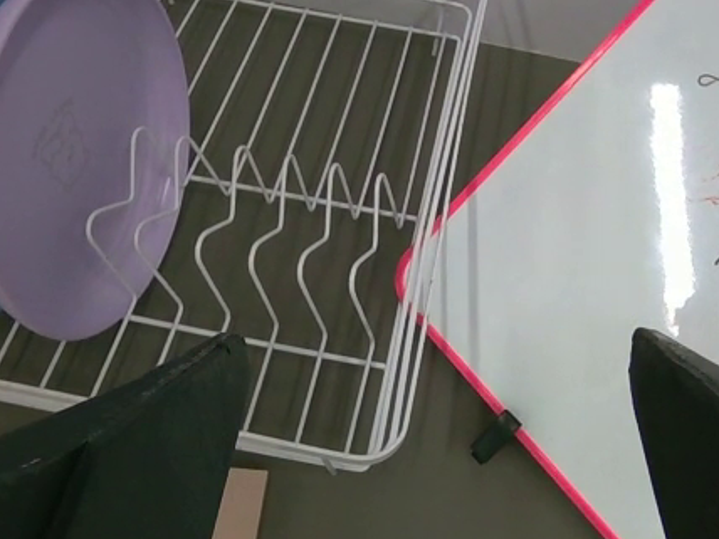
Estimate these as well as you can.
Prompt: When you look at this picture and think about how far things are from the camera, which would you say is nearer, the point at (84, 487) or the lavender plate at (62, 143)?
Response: The point at (84, 487) is closest.

